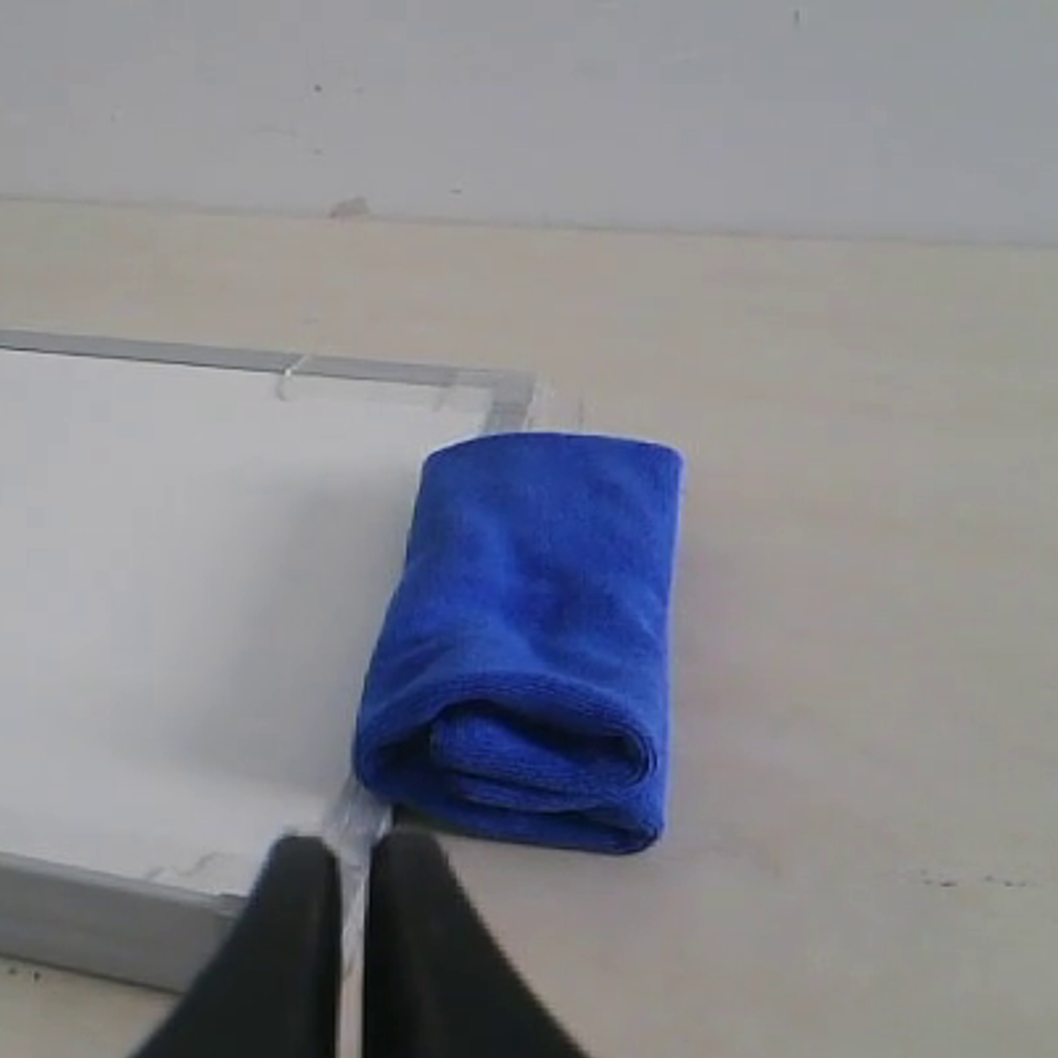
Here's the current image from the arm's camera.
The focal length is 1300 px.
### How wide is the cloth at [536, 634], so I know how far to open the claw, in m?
0.079 m.

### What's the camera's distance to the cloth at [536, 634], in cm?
36.4 cm.

